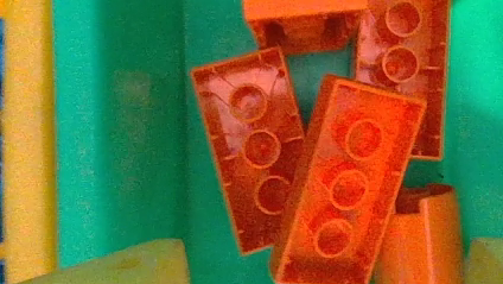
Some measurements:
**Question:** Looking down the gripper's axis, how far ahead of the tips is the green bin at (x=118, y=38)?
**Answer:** approx. 38 millimeters

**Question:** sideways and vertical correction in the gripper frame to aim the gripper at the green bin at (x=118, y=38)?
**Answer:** left: 51 millimeters and up: 34 millimeters

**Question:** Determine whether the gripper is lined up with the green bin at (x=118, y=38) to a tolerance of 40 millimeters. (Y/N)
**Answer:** N

